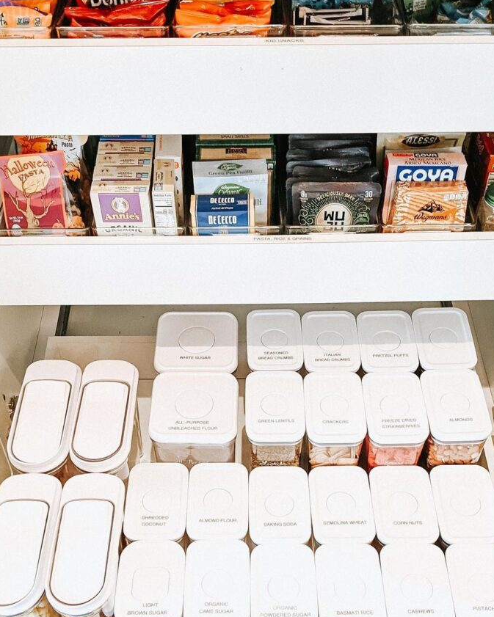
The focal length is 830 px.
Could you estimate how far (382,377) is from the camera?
1623 mm

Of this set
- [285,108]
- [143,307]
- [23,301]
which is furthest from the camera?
[143,307]

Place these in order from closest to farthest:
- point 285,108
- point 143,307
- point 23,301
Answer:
point 285,108, point 23,301, point 143,307

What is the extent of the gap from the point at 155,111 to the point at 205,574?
77 centimetres

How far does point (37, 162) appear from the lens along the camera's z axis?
138 centimetres

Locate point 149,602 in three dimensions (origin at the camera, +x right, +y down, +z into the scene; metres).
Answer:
(-0.16, 0.49, 1.37)

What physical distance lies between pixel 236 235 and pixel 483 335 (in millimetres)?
738

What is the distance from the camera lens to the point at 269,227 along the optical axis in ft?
4.62

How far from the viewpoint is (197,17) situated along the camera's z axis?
1.25 metres

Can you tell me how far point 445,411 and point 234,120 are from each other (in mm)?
691

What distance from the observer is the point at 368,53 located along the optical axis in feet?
3.90

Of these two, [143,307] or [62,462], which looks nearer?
[62,462]

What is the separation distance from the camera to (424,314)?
5.66ft

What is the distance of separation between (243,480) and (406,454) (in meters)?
0.31

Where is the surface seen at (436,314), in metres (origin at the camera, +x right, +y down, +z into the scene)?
(0.39, 0.01, 1.73)

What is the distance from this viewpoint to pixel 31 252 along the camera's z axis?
1403 millimetres

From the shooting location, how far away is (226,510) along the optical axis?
1485 mm

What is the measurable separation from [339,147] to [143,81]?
42cm

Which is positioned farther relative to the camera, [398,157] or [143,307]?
[143,307]

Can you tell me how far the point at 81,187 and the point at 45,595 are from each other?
0.70 m

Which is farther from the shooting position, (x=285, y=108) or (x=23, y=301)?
(x=23, y=301)

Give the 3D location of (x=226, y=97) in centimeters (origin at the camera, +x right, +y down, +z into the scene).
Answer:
(-3, -31, 123)

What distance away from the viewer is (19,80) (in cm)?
121
